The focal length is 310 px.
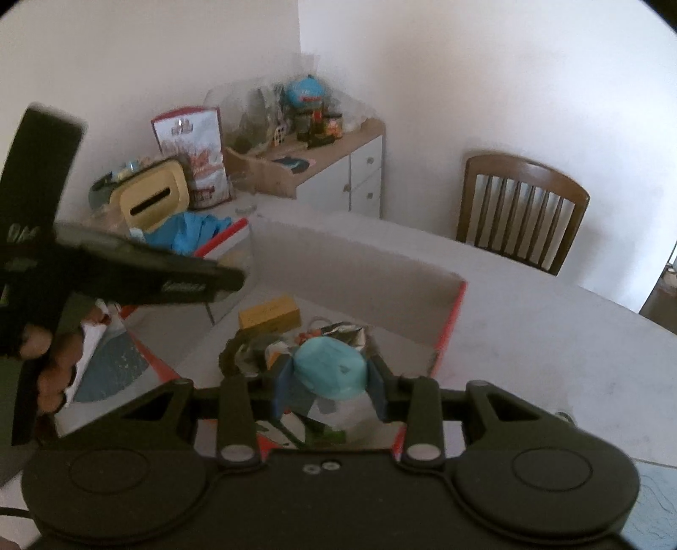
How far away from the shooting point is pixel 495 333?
363mm

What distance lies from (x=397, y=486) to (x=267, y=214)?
0.606m

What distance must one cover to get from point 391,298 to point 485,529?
0.310 metres

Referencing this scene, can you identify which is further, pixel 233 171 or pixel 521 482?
pixel 233 171

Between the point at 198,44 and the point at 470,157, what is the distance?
885mm

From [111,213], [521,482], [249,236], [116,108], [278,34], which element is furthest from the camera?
[278,34]

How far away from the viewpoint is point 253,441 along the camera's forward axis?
0.199ft

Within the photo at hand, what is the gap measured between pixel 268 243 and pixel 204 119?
0.351m

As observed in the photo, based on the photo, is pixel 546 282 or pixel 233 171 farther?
pixel 233 171

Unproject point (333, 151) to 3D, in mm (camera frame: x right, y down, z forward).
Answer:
(0, -395, 843)

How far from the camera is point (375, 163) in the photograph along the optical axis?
1.058 m

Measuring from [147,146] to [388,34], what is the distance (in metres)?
0.848

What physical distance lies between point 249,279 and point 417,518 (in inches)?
16.13

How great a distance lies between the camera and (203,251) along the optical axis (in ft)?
1.094

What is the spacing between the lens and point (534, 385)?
0.300 m

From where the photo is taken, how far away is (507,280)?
1.433ft

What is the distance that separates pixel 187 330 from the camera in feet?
1.135

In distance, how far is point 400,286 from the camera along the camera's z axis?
32.4cm

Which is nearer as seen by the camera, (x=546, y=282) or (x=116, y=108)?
(x=546, y=282)

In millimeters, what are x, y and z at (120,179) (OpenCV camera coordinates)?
(-377, -194, 442)

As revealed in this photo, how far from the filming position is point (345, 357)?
129mm

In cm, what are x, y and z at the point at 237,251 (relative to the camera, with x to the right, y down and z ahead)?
(-12.1, -4.8, 38.4)

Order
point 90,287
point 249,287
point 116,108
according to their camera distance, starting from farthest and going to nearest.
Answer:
point 116,108 > point 249,287 > point 90,287
